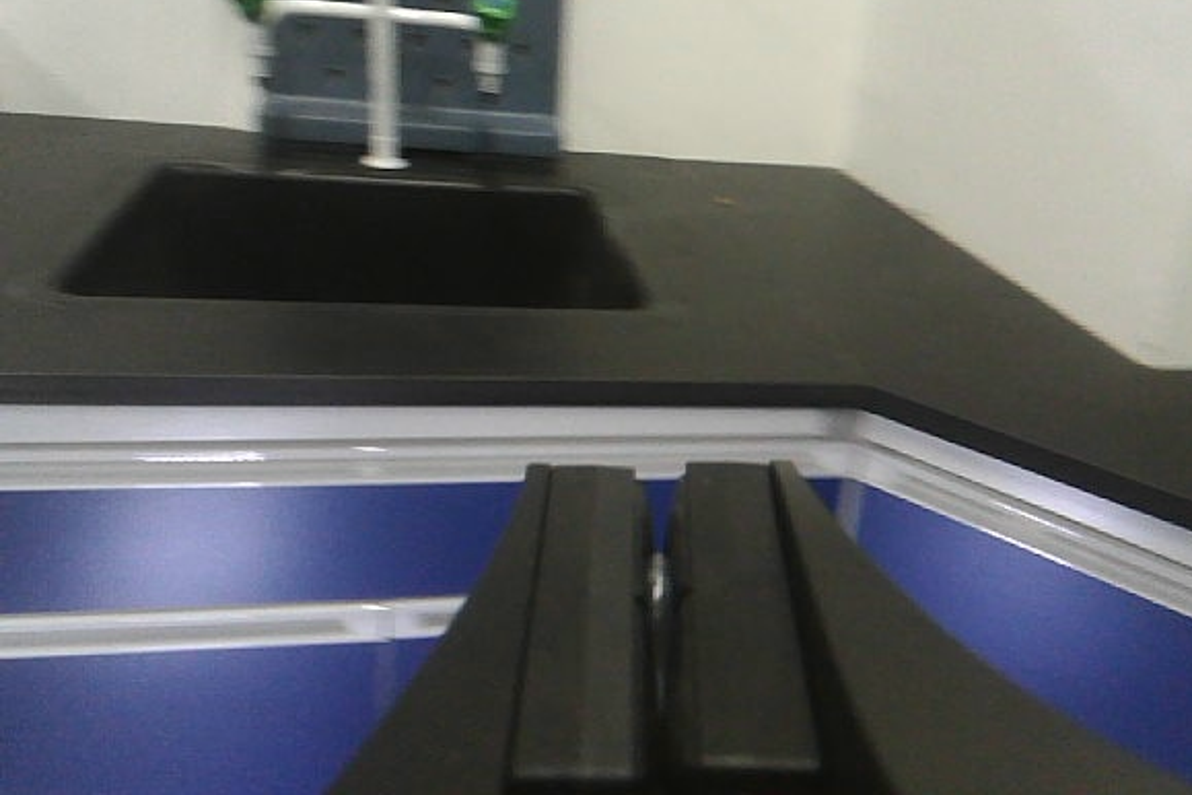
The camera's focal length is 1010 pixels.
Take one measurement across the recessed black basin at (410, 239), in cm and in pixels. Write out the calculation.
True size: about 50.2 cm
Endpoints: (103, 230), (615, 245)
Apparent size = sqrt((615 - 103)^2 + (245 - 230)^2) = 512 px
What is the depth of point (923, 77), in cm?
134.6
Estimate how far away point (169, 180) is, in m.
1.161
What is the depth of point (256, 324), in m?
0.800
